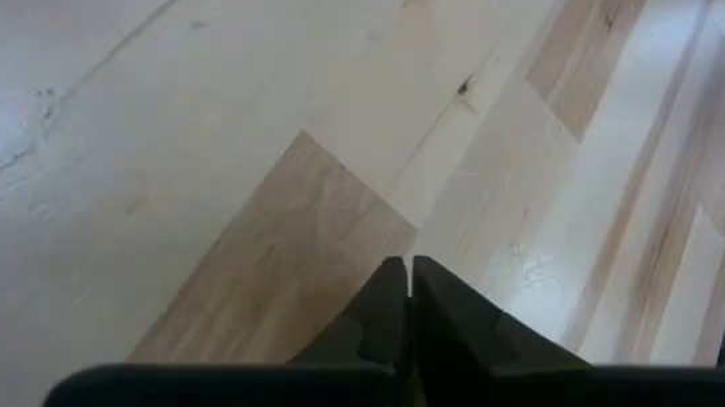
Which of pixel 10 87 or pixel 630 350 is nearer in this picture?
pixel 10 87

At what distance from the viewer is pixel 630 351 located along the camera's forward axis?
178mm

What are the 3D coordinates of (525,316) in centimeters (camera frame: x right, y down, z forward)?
(5.7, 4.0, 15.1)

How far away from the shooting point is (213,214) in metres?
0.105

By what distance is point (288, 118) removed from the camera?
115 mm

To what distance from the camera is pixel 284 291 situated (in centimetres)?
11.2

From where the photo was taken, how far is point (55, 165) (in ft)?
0.297

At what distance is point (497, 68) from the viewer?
0.495 ft

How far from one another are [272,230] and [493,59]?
0.322ft

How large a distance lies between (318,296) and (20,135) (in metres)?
0.074

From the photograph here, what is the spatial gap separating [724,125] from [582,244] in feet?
0.455

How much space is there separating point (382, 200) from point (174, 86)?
0.201 ft

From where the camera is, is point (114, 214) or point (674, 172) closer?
point (114, 214)

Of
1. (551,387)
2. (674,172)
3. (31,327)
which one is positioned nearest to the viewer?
(551,387)

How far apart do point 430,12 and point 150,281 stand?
11.3 cm

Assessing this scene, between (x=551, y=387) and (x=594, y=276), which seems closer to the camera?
(x=551, y=387)

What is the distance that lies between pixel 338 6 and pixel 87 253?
0.294ft

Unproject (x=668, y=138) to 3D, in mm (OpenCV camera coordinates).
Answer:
(145, -31, 200)

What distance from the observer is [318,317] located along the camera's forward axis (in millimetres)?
115

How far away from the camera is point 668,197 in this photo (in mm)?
198

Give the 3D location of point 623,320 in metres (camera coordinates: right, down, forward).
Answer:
(0.109, 0.049, 0.177)

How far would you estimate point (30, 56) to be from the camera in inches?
3.53

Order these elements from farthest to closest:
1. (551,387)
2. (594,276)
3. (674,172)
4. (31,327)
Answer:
(674,172) > (594,276) > (31,327) > (551,387)
